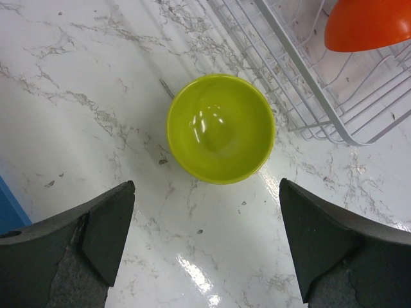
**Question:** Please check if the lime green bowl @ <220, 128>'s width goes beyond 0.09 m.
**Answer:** yes

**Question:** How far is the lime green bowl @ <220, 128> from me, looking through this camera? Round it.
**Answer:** 12 in

